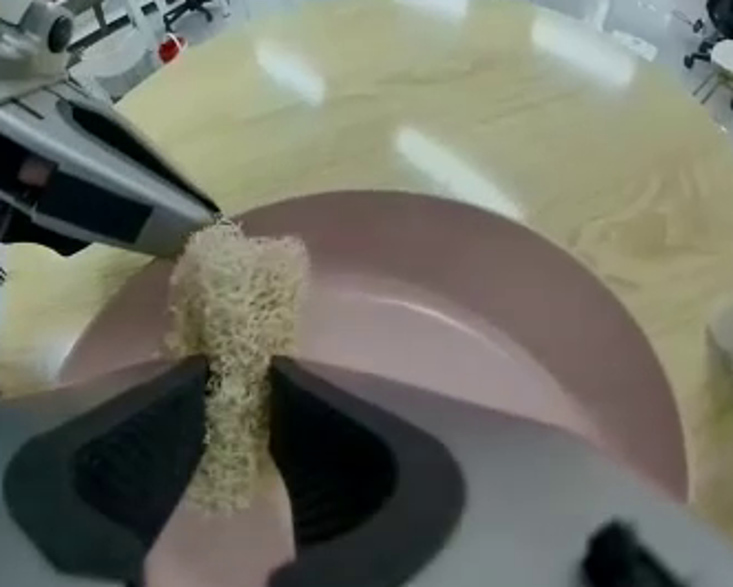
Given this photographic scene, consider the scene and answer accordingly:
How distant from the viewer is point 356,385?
3.79 inches

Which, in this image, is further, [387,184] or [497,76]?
[497,76]

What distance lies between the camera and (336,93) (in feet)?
0.76

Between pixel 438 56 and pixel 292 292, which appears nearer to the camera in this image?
pixel 292 292

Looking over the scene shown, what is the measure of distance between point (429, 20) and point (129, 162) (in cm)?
33.0

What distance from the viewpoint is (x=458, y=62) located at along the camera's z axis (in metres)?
0.25

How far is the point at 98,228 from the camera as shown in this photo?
93 millimetres

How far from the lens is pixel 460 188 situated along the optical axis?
0.638 ft

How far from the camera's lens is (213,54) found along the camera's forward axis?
0.27m

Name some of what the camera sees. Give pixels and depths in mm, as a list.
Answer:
- beige sponge (239, 285): 104 mm

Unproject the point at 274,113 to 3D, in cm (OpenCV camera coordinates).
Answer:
(-6.4, -13.8, 22.6)

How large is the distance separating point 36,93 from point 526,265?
0.23 m

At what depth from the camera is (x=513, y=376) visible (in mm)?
157

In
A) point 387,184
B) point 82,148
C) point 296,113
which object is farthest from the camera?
point 296,113

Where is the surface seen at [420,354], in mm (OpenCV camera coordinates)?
(24, 27, 161)

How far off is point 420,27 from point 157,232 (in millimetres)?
320

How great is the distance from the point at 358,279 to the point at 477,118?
0.480ft

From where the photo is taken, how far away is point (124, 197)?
0.09 m
